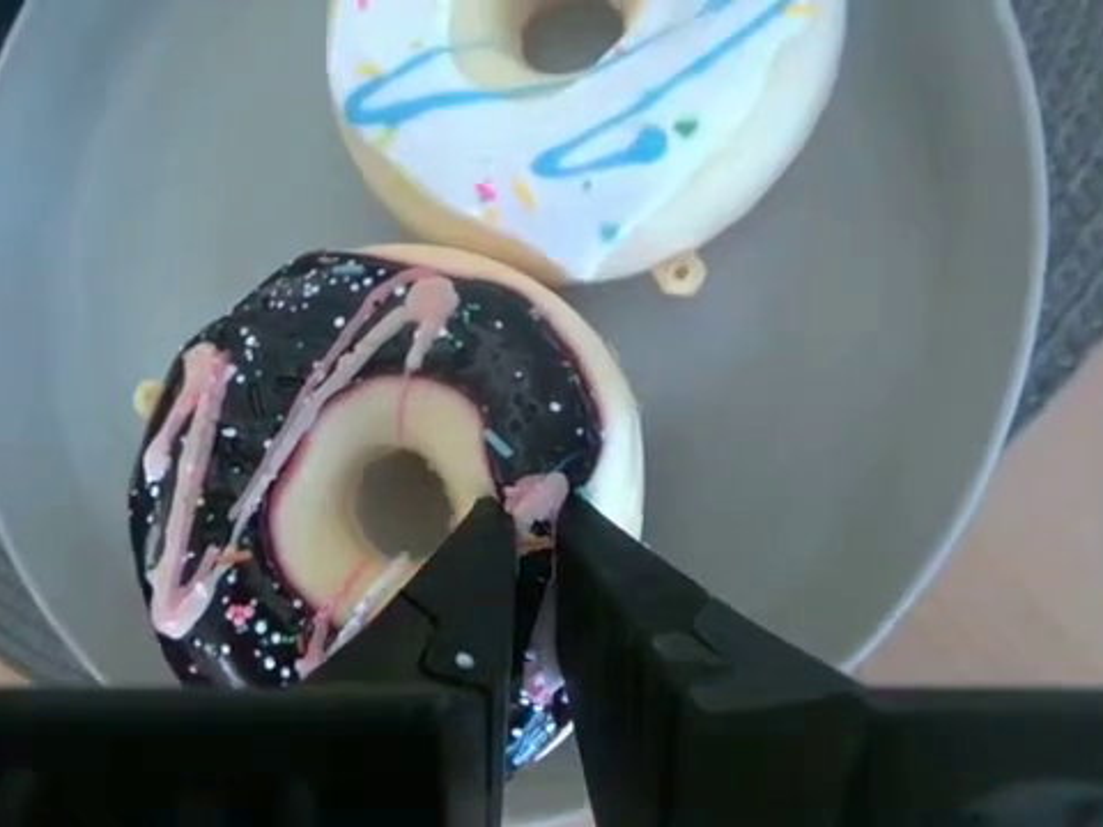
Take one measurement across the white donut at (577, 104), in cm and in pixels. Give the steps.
True size ≈ 7.1 cm
Opposite edges: (348, 145), (803, 145)
Apparent size = 803 - 348 = 455 px
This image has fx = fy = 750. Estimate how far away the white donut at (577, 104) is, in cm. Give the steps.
Depth = focal length * true size / apparent size = 750 * 7.1 / 455 = 11.7 cm
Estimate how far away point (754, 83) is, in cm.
10.4
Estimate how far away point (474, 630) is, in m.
0.066
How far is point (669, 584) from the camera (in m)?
0.076
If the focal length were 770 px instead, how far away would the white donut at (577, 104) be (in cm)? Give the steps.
Depth = focal length * true size / apparent size = 770 * 7.1 / 455 = 12.0 cm
